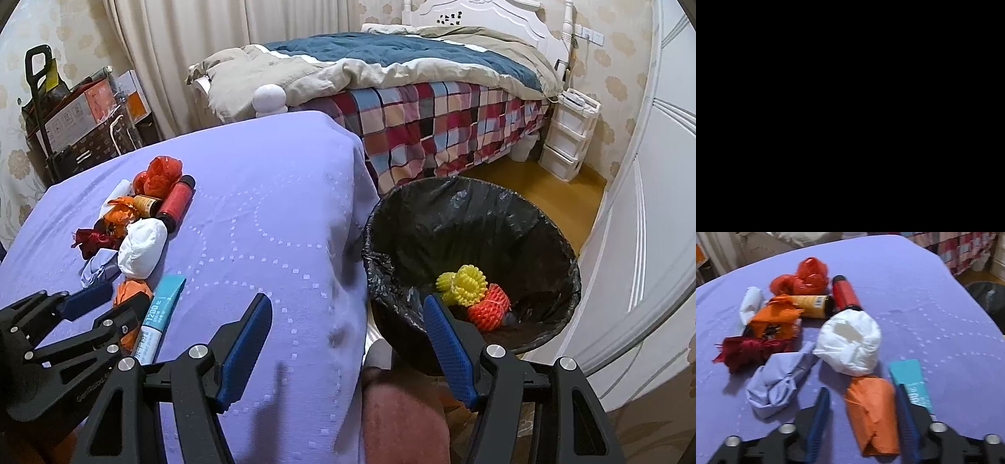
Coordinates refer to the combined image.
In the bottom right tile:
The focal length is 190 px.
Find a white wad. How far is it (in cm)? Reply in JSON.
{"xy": [850, 342], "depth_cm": 12.5}
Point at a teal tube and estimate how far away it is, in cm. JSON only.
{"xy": [913, 381], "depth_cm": 12.8}
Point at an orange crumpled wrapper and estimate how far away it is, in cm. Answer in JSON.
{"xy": [873, 415], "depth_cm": 10.3}
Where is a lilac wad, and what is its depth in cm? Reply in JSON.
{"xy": [779, 384], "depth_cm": 12.3}
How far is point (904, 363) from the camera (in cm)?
14.1
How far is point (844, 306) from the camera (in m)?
0.164
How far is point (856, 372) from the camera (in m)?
0.120
